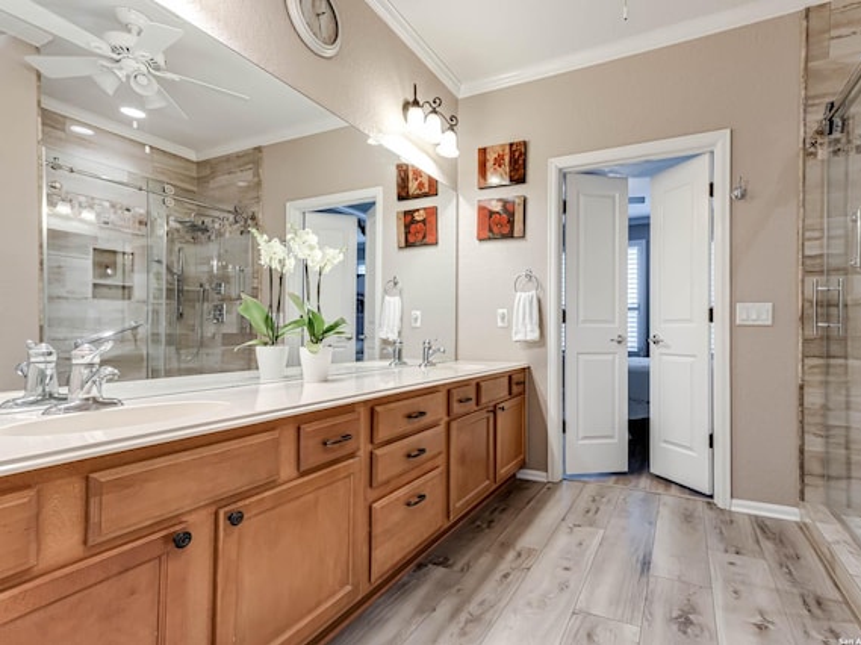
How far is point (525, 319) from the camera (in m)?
2.877
